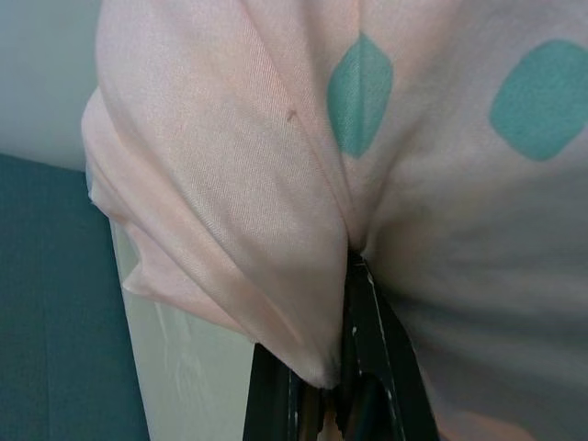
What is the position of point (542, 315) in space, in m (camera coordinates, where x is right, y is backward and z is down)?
(0.047, -0.071, 0.018)

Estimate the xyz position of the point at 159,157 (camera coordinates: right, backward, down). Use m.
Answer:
(-0.026, -0.070, -0.011)

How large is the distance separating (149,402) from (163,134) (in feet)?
1.73

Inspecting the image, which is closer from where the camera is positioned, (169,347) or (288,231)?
(288,231)

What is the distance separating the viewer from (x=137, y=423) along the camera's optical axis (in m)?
0.48

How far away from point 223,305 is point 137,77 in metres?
0.05

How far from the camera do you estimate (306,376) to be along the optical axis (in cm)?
6.6

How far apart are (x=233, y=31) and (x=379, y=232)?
5.0 centimetres

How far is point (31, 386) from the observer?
44.0cm

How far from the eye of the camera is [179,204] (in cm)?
6.9

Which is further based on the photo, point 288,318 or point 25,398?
point 25,398

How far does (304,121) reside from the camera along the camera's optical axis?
0.224ft

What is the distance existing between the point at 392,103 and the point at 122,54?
0.181ft

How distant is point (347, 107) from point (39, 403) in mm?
533

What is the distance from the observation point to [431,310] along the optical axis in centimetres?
8.5

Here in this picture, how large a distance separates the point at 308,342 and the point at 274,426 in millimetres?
15

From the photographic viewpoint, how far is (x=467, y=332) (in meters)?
0.08

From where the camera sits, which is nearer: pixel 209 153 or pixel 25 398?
pixel 209 153

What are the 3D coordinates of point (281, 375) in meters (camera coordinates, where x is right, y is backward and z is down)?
(-0.003, -0.065, 0.027)

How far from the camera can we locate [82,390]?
46.8 centimetres

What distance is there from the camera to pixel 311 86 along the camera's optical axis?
68mm
